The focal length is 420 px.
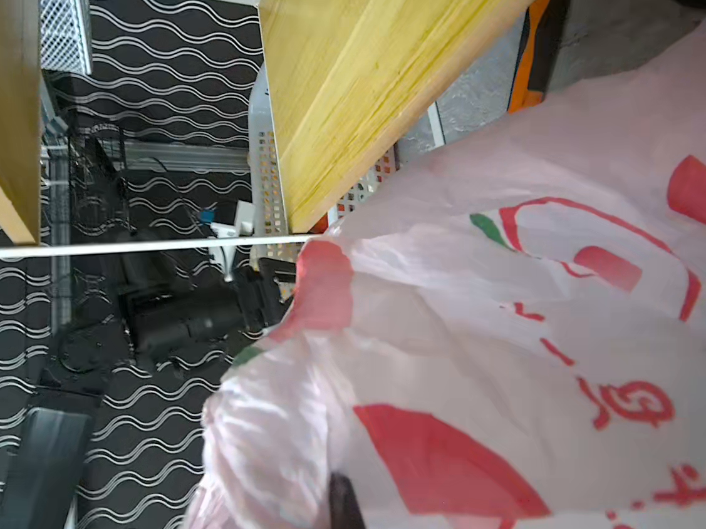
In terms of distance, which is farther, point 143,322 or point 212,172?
point 212,172

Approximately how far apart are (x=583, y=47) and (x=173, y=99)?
2.054 ft

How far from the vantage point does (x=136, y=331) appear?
40.4cm

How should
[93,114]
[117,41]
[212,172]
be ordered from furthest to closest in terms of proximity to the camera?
[212,172], [93,114], [117,41]

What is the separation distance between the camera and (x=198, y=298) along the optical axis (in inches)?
16.96

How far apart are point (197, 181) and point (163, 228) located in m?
0.12

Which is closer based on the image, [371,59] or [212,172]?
[371,59]

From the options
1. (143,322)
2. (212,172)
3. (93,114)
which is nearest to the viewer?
(143,322)

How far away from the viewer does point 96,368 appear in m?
0.38

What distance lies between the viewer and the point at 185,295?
0.43m

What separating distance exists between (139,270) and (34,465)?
18.5 cm

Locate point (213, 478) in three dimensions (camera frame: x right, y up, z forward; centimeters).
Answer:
(-3.1, -4.4, 9.0)

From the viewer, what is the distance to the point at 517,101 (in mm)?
307

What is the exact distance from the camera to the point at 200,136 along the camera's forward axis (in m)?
0.80

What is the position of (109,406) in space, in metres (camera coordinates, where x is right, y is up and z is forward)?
(-0.406, -0.221, 0.673)

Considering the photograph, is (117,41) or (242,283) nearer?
(242,283)

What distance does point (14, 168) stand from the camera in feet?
0.67

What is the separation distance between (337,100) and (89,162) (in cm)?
56.2

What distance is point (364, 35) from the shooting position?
203mm

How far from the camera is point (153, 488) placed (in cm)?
67.6

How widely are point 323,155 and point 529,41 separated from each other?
16.7 cm

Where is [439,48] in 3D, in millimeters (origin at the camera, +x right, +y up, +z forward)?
(31, 75, 157)

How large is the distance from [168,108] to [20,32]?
0.51 m
